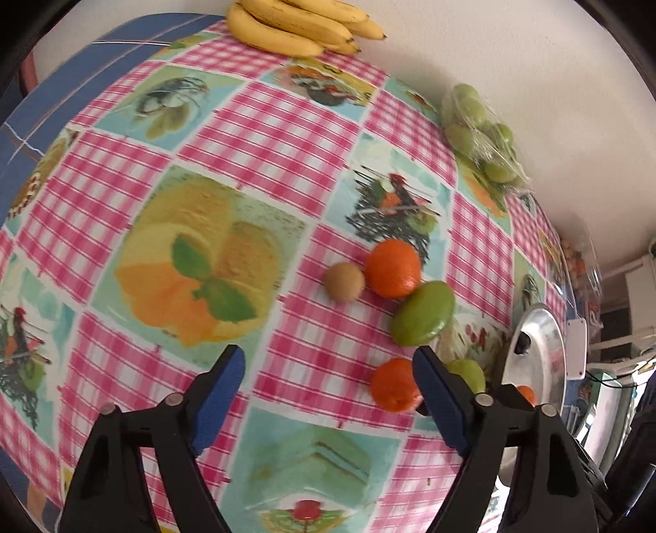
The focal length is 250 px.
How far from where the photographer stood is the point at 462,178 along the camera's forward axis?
0.26m

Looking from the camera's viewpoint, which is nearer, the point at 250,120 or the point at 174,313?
the point at 174,313

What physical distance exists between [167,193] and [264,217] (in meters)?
0.07

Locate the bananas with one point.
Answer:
(299, 24)

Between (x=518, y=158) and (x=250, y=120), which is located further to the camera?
(x=518, y=158)

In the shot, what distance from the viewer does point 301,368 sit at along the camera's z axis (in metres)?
0.15

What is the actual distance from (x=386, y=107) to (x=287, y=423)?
1.089 ft

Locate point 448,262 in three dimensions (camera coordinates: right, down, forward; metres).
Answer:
(0.112, -0.018, 0.213)

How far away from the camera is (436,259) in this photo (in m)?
0.21

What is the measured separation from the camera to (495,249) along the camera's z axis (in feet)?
0.82

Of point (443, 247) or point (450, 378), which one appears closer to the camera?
point (450, 378)

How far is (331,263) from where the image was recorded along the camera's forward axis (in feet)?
0.56

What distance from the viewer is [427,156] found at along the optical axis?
0.24 m

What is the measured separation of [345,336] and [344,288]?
0.03m

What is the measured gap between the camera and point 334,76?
235 millimetres

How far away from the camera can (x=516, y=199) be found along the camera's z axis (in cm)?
32.8

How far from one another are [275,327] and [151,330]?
77 millimetres

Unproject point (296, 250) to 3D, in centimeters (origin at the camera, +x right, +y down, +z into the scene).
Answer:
(-2.0, -2.1, 16.4)
